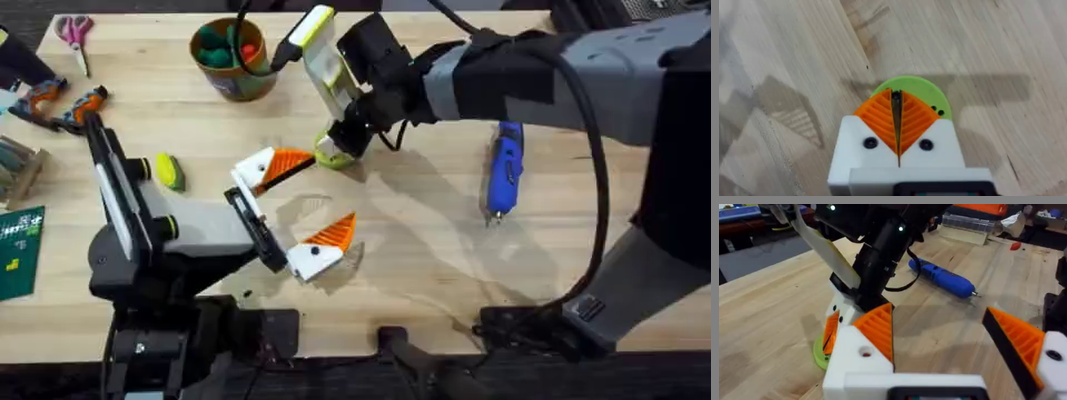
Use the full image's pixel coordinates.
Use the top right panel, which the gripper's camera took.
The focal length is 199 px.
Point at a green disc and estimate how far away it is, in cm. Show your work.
Pixel: (928, 93)
Edge pixels: (883, 82), (948, 103)
Size in the image = sqrt((948 - 883)^2 + (103 - 82)^2) = 68 px
Real size ≈ 6.8 cm
Distance from the camera = focal length * real size / size in the image = 199 * 6.8 / 68 = 19.9 cm
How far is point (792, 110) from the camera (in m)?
0.231
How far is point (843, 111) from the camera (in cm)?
22.5
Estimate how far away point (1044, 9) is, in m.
0.209
